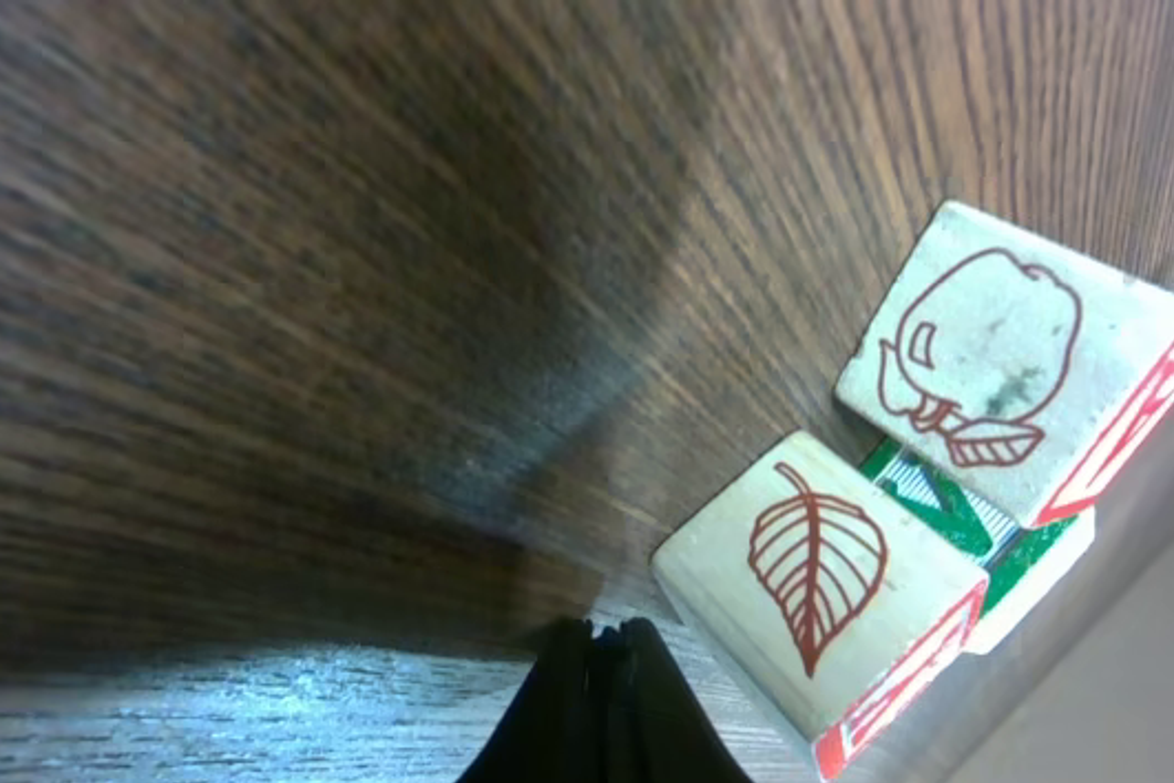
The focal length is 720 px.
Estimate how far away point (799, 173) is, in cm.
7.1
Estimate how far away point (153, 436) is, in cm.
4.7
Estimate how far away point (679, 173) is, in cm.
6.2
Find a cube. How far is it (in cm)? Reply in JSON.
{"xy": [1022, 366], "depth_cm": 8.1}
